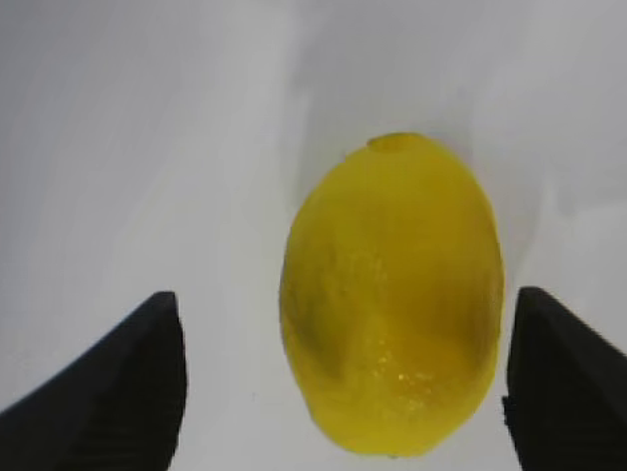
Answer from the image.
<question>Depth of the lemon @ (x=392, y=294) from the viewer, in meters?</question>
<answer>0.114 meters</answer>
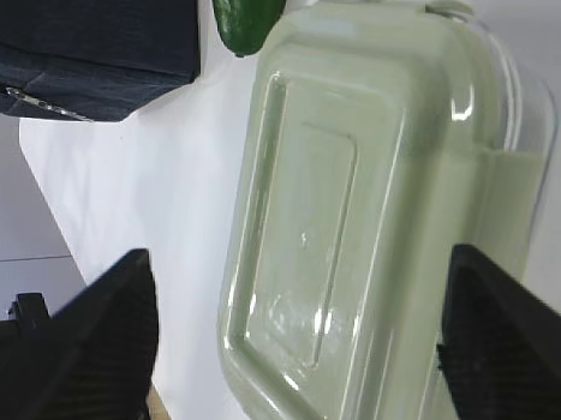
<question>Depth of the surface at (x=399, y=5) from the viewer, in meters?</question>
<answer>0.158 meters</answer>
